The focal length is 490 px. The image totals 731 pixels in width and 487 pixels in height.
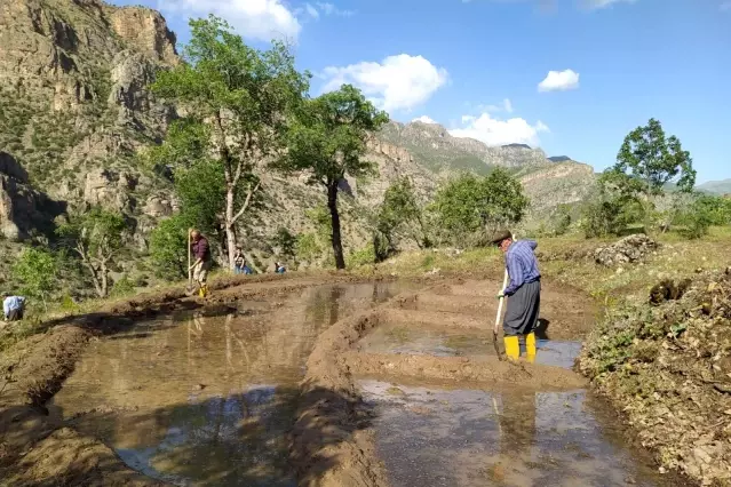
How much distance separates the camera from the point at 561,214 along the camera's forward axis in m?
58.8

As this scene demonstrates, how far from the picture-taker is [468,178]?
48938 mm

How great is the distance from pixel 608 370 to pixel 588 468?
114 inches

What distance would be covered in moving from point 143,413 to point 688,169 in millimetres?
30424

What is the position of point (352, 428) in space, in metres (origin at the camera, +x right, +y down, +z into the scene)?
(-0.14, 2.00, 5.27)

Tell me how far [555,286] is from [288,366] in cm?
1302

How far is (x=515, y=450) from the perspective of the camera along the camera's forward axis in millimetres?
4949

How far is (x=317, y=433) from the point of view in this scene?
4867 millimetres

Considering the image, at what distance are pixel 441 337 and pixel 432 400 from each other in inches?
168

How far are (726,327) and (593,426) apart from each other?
229 cm

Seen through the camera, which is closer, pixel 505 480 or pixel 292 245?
pixel 505 480

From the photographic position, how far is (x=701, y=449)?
4.46 m

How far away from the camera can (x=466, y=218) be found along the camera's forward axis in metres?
44.6

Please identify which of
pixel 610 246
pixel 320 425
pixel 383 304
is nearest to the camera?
pixel 320 425

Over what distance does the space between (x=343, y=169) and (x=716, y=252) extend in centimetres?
1823

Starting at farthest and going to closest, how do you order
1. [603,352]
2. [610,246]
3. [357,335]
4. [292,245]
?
[292,245] → [610,246] → [357,335] → [603,352]

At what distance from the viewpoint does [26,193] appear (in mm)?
73625

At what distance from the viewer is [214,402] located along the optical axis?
6152 mm

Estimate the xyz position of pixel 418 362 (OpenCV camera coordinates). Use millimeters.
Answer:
(846, 1922, 7844)

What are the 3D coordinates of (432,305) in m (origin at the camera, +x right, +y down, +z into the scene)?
(2.08, 1.92, 15.04)

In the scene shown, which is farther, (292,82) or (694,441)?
(292,82)

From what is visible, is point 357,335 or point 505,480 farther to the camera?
point 357,335

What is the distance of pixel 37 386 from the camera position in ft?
20.6
